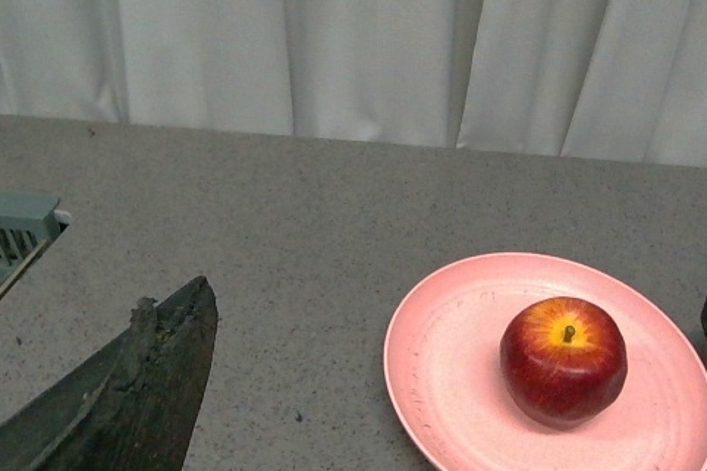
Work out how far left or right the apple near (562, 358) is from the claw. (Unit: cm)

9.0 cm to the right

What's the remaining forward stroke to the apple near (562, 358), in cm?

18.0 cm

